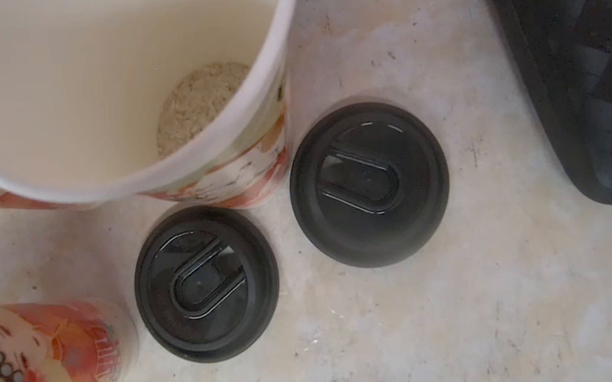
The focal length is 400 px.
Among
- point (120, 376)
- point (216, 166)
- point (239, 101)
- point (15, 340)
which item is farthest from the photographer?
point (120, 376)

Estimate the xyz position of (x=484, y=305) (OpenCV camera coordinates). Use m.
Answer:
(0.101, 0.063, 0.235)

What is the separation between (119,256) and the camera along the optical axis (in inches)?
9.59

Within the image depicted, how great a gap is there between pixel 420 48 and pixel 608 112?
0.099 meters

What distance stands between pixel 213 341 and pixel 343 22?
19.5cm

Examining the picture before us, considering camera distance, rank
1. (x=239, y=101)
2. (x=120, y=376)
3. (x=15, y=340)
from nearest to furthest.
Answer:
1. (x=239, y=101)
2. (x=15, y=340)
3. (x=120, y=376)

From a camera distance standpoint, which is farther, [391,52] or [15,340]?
[391,52]

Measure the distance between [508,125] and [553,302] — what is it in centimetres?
9.7

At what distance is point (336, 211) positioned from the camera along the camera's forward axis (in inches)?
8.88

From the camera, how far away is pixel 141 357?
23.4 cm

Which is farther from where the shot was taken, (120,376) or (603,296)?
(603,296)

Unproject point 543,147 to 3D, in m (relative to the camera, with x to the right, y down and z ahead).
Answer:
(0.133, -0.021, 0.248)

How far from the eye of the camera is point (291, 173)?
0.780ft

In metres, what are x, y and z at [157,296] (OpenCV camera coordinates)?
(-0.088, 0.059, 0.222)

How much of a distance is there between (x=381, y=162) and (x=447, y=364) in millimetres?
115

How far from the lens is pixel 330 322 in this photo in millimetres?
235

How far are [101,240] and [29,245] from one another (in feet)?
0.174

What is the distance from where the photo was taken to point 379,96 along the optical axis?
9.99 inches

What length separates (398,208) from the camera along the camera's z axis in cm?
22.6

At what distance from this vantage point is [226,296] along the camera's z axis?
0.221 meters

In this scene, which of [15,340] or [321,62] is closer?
[15,340]

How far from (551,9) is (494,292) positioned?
138 millimetres

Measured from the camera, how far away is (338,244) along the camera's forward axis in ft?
0.737
